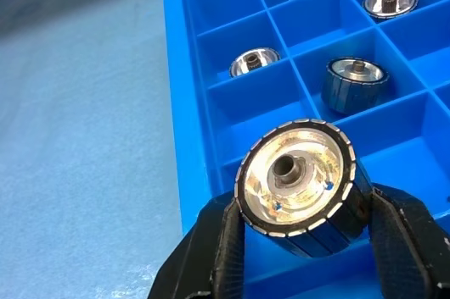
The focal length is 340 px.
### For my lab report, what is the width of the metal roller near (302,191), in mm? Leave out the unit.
34

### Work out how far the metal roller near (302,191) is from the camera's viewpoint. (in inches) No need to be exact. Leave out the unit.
4

